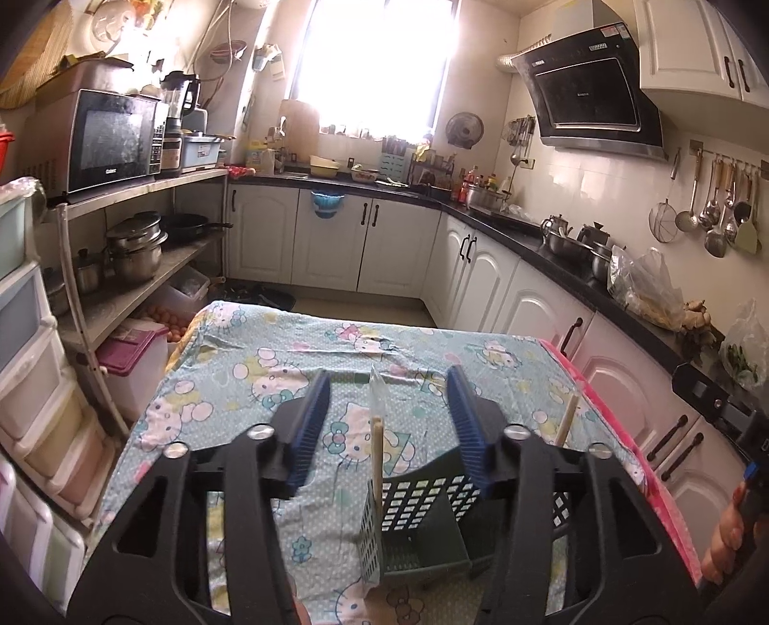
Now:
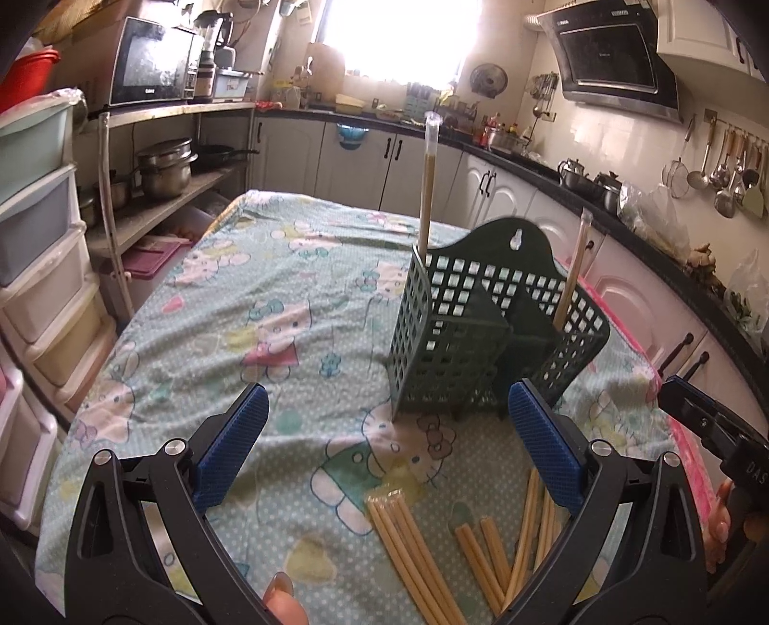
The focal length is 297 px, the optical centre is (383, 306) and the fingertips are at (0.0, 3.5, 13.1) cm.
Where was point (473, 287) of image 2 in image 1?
[435, 499]
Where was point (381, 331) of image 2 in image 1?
[350, 505]
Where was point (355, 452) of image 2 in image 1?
out of view
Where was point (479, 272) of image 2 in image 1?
[445, 483]
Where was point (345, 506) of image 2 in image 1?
out of view
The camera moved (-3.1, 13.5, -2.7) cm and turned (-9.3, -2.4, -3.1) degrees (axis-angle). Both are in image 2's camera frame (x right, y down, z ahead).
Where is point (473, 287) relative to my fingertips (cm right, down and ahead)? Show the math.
In image 1: (435, 499)
Lens distortion: too large to triangulate
Depth ≈ 24.9 cm
Right of the camera ≈ 7.7 cm
Down from the camera ≈ -1.7 cm
From the fingertips = (right, down, depth) − fingertips = (7.7, -1.7, 24.9) − (0.0, 3.5, 13.1) = (7.7, -5.2, 11.8) cm
Would the fingertips close on that exact spot? no
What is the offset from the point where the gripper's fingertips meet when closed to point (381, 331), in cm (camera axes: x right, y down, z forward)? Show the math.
In image 1: (350, 505)
Lens distortion: too large to triangulate
Depth ≈ 31.8 cm
Right of the camera = (x − centre x) × depth / focal length = (381 − 383) × 31.8 / 297 = -0.2 cm
Down from the camera = (y − centre y) × depth / focal length = (331 − 306) × 31.8 / 297 = 2.7 cm
From the fingertips = (right, down, depth) − fingertips = (-0.2, 2.7, 31.8) − (0.0, 3.5, 13.1) = (-0.2, -0.8, 18.7) cm
Would the fingertips close on that exact spot? no
